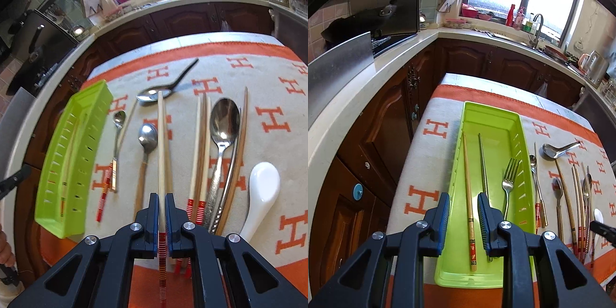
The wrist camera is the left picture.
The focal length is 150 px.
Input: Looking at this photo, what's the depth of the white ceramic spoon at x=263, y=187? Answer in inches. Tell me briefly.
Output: Looks like 4.5 in.
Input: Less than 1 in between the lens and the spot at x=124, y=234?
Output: no
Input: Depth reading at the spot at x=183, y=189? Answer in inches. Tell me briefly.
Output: About 6.5 in from the camera.
